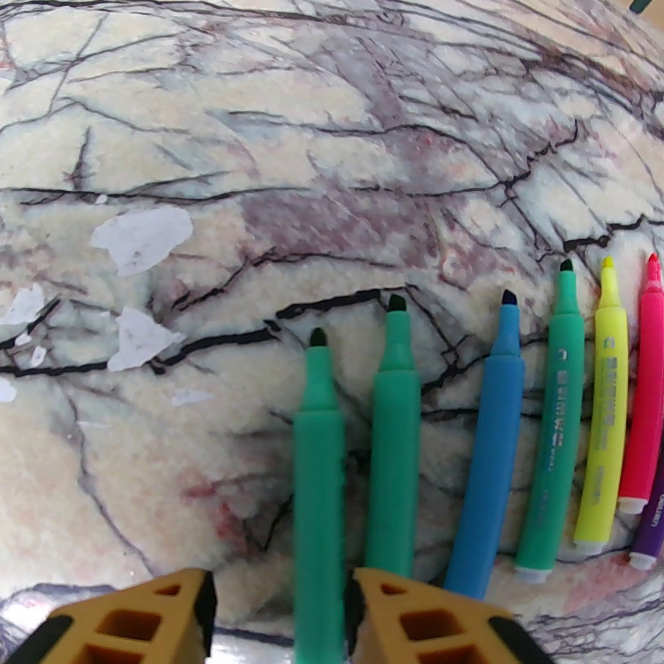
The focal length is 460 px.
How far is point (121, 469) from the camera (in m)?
0.132
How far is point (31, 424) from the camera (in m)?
0.133
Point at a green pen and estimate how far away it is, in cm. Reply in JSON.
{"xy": [320, 466], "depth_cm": 12.4}
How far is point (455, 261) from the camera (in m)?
0.159
